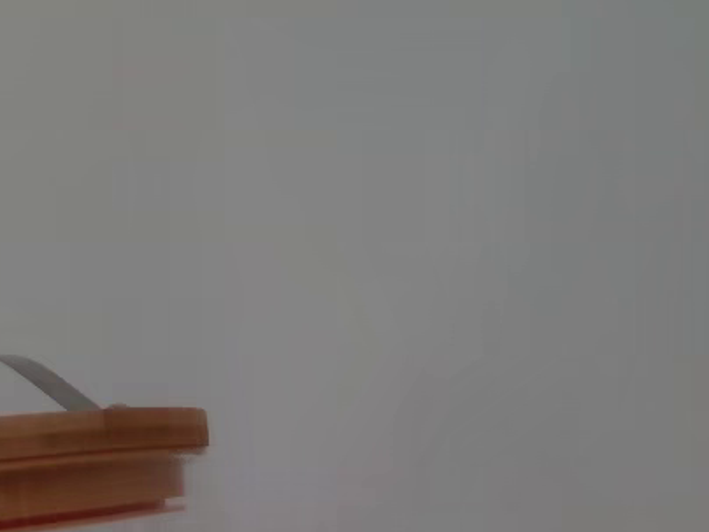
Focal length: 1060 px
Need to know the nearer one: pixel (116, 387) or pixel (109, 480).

Pixel (109, 480).

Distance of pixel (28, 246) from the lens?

I'd estimate 50.2 cm.

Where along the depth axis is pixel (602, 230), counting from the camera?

45.6 cm from the camera.

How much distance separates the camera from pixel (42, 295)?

I'd estimate 49.7 cm.

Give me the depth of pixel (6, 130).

Its depth is about 51.5 cm.

